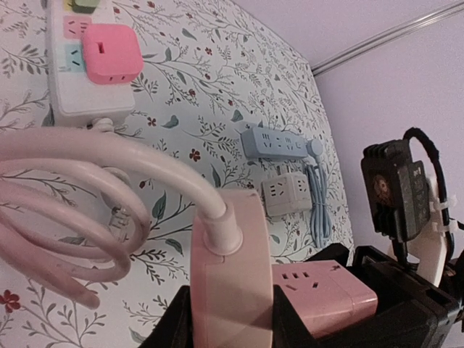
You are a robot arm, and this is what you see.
If the image were cropped to keep only x >= width / 2, would the white power strip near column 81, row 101 be cut out? yes
Panning which way, left or right, would carry the white power strip out of view before it ever reaches the centre? right
In a depth visualization where nearer surfaces are drawn brighter, which would appear darker, the white power strip or the white adaptor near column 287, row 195? the white adaptor
